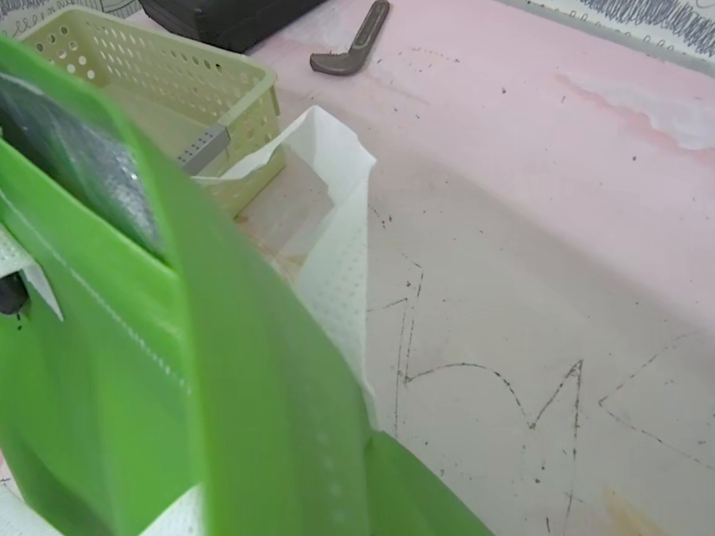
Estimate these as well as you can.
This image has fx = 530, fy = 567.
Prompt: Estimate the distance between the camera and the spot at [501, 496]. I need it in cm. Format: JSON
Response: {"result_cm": 27.6}

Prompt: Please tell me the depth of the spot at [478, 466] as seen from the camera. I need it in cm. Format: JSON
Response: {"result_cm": 28.5}

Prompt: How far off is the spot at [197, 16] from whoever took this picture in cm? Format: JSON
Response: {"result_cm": 51.3}

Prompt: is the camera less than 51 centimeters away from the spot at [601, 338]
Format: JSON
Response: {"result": true}

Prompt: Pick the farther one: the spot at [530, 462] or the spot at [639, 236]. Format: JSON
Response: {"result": "spot at [639, 236]"}

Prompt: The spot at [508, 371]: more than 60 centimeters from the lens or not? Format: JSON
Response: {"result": false}

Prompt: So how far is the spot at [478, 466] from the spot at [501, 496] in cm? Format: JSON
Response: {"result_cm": 1.7}

